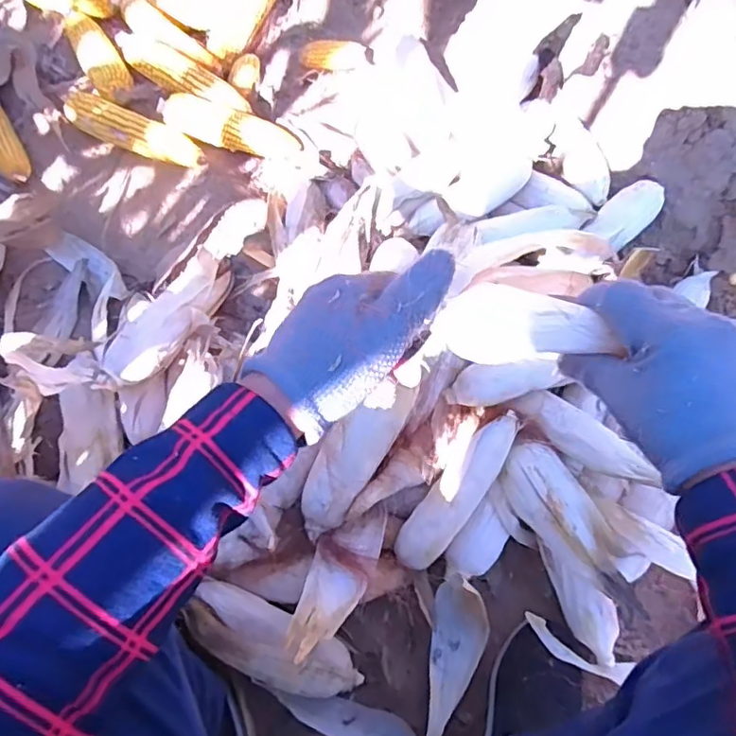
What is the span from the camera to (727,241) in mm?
710

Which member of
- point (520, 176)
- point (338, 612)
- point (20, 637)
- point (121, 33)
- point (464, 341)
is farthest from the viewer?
point (121, 33)

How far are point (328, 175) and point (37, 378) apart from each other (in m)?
0.439

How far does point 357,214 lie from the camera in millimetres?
689

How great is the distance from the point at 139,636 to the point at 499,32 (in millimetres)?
878

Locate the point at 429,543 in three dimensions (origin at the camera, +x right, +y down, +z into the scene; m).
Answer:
(0.065, 0.186, 0.609)

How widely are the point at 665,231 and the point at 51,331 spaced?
799 mm

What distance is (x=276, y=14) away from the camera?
88.5 centimetres

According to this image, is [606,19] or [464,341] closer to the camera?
[464,341]

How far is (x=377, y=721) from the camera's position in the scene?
2.041 ft

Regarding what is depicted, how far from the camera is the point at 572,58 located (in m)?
0.769

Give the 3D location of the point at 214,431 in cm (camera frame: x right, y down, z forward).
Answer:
(-6.8, 2.8, 25.4)

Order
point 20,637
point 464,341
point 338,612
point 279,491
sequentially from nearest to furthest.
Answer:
point 20,637 → point 464,341 → point 338,612 → point 279,491

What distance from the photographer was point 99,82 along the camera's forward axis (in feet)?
2.617

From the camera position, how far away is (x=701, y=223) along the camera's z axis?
2.388 ft

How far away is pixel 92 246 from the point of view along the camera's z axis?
0.789m

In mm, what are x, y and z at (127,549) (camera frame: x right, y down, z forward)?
(-99, 75, 236)

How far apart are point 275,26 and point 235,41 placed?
0.221 feet

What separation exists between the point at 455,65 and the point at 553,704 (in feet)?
2.739

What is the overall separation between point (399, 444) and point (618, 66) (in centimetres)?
58.3

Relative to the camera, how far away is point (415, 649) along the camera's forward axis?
63.8cm

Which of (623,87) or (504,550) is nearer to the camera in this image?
(504,550)

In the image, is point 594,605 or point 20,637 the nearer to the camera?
point 20,637
